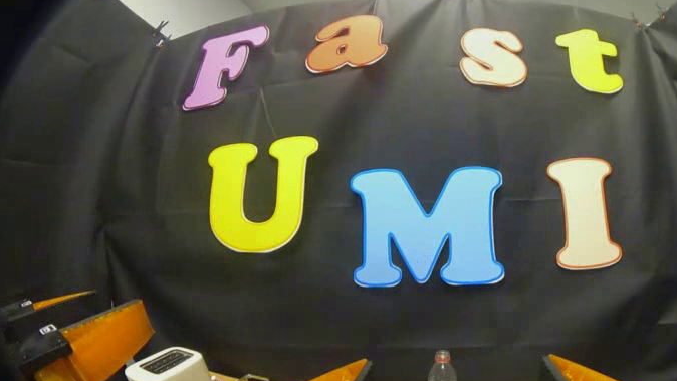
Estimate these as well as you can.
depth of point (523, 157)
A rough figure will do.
~633 mm

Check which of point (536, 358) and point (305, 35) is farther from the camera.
point (305, 35)

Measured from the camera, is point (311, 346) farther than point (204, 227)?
no

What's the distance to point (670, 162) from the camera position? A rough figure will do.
~476 mm

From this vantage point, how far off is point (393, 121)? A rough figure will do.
~736 mm

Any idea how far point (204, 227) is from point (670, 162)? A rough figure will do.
~1246 mm

